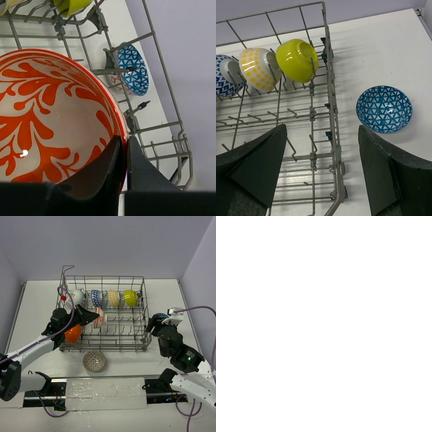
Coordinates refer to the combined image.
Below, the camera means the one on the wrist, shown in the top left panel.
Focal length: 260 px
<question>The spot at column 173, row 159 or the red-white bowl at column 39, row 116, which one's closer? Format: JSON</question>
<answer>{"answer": "red-white bowl at column 39, row 116"}</answer>
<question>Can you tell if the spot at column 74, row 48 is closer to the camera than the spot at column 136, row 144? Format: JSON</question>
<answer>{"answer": false}</answer>
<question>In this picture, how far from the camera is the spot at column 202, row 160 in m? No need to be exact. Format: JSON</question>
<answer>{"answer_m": 0.76}</answer>
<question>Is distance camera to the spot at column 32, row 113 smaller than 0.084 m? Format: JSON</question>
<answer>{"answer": false}</answer>
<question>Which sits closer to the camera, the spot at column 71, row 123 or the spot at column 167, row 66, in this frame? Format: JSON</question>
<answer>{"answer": "spot at column 71, row 123"}</answer>
